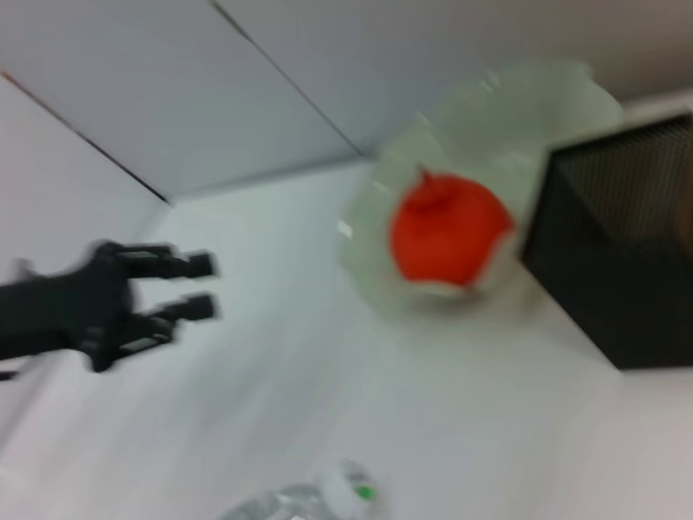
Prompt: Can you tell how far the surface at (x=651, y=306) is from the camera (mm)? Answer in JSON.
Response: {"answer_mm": 331}

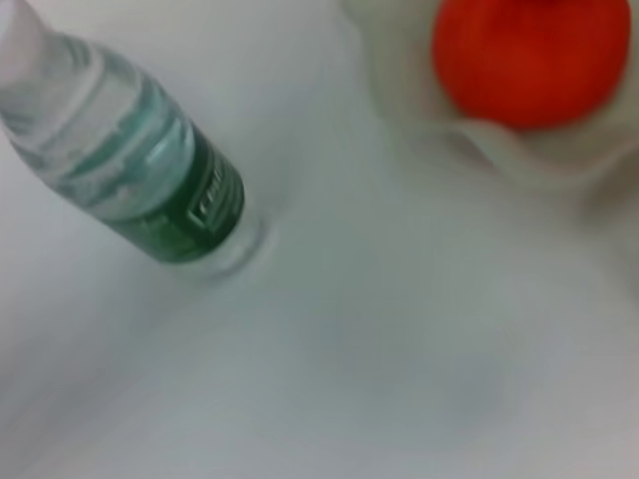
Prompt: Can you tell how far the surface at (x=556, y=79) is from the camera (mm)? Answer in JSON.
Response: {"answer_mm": 340}

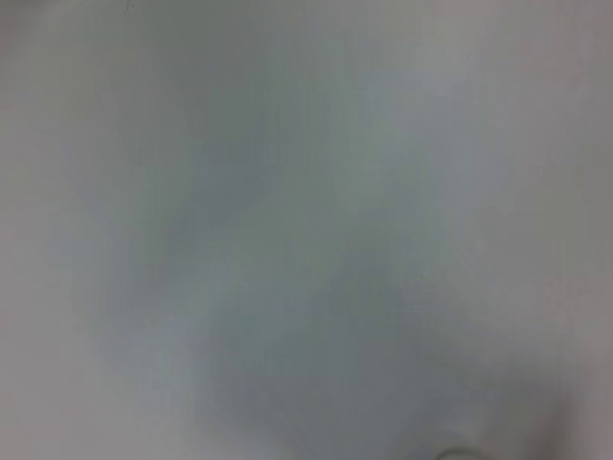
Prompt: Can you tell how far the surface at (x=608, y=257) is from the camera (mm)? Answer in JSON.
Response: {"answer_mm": 178}

